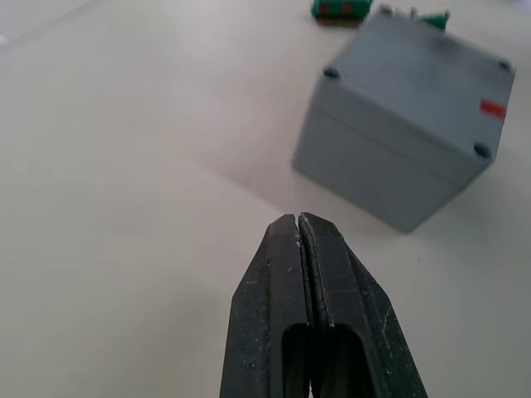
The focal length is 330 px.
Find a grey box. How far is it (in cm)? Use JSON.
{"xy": [404, 122], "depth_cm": 13.4}
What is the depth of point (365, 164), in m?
0.155
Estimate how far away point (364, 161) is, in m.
0.155
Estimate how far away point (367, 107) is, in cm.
13.7
